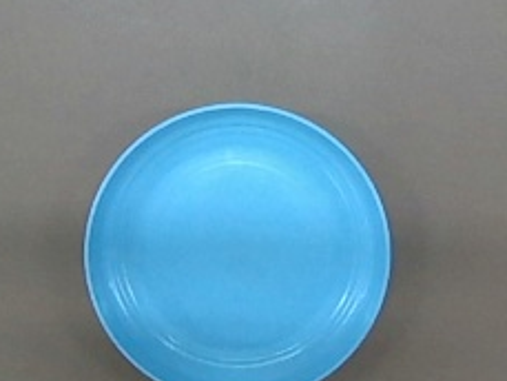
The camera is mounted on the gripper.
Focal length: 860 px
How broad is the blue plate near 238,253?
Probably around 19.6 centimeters.

